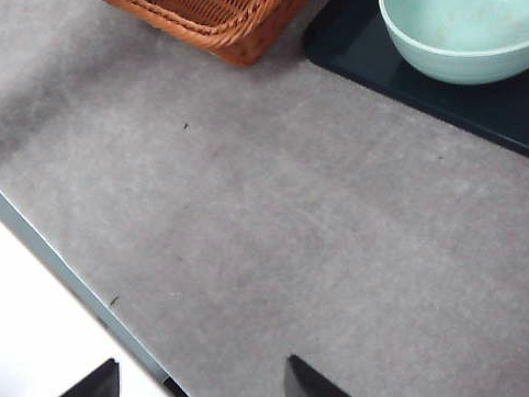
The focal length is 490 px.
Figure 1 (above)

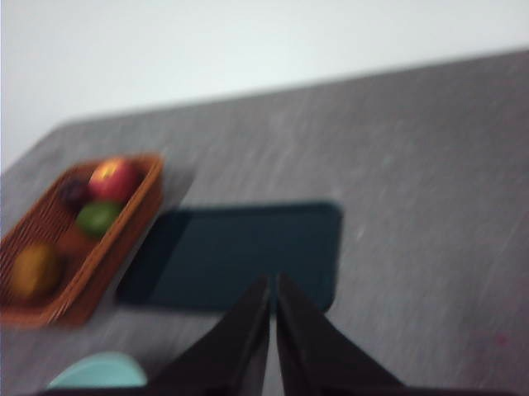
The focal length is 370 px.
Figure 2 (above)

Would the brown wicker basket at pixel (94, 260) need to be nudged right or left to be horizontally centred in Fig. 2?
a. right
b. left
a

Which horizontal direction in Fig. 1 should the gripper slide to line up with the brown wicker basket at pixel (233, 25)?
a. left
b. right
b

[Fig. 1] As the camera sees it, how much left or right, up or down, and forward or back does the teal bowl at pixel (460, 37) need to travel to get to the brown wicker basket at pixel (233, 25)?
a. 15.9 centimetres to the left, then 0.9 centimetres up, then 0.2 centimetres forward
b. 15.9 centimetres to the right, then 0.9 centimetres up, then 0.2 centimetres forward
a

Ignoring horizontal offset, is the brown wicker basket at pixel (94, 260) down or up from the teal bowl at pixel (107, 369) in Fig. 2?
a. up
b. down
a

